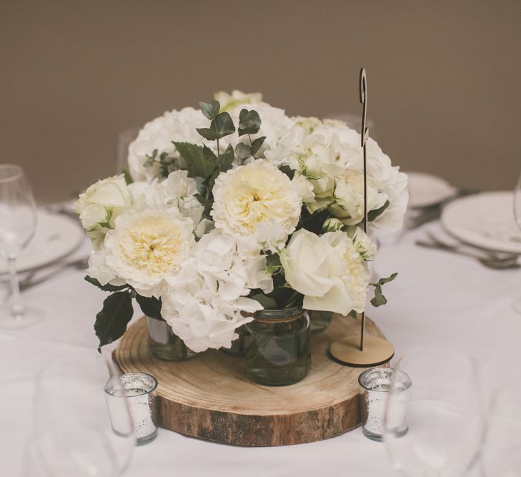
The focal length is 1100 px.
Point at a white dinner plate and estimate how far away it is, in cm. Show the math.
Pixel: (427, 189)
Endpoints: (409, 188), (455, 192)
Span in the image = sqrt((455 - 409)^2 + (192 - 188)^2) = 46 px
Physical span: about 8.0 cm
Distance = focal length * physical span / span in the image = 1100 * 8.0 / 46 = 191.3 cm
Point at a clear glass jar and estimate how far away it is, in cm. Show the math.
Pixel: (278, 346)
Endpoints: (271, 385), (285, 310)
Span in the image = sqrt((285 - 271)^2 + (385 - 310)^2) = 76 px
Physical span: about 8.5 cm
Distance = focal length * physical span / span in the image = 1100 * 8.5 / 76 = 123.0 cm
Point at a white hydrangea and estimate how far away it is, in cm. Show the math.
Pixel: (344, 172)
Endpoints: (286, 134), (404, 212)
Span in the image = sqrt((404 - 286)^2 + (212 - 134)^2) = 141 px
Physical span: about 15.7 cm
Distance = focal length * physical span / span in the image = 1100 * 15.7 / 141 = 122.5 cm
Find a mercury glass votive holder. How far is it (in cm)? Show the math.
Pixel: (134, 405)
Endpoints: (126, 373), (145, 443)
Span in the image = sqrt((145 - 126)^2 + (443 - 373)^2) = 73 px
Physical span: about 7.7 cm
Distance = focal length * physical span / span in the image = 1100 * 7.7 / 73 = 116.0 cm
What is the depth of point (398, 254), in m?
1.650
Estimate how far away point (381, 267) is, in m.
1.605
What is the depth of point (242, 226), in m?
1.145
